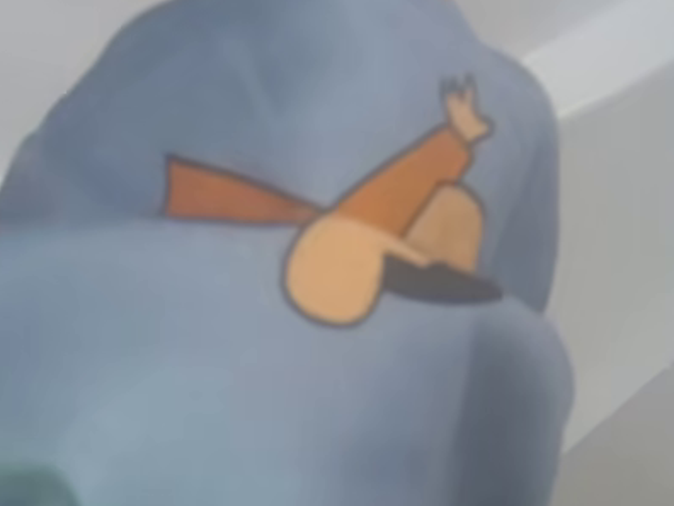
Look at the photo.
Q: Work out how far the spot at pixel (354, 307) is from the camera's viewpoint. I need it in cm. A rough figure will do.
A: 7
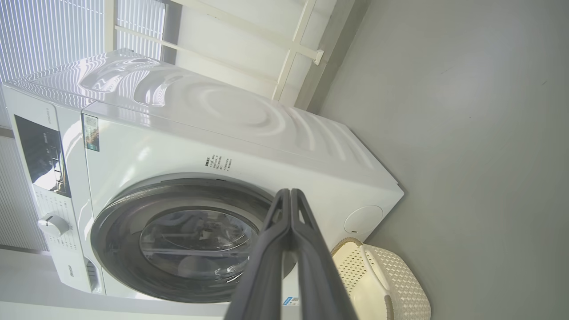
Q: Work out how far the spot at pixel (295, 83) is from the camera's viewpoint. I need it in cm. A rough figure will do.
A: 128
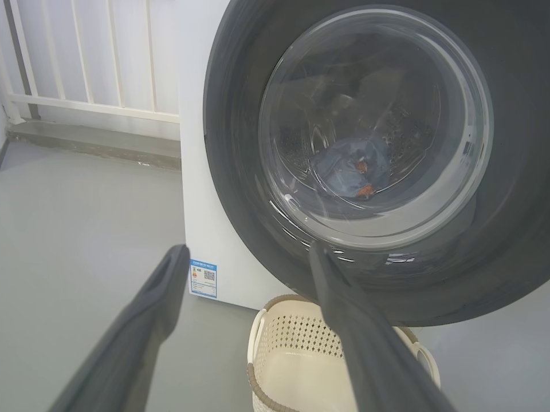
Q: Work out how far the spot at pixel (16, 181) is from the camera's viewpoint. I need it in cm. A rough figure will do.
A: 113
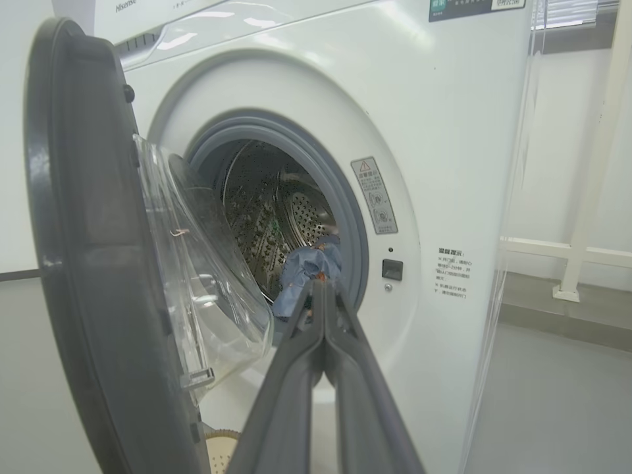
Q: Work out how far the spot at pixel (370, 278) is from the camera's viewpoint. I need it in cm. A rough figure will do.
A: 37
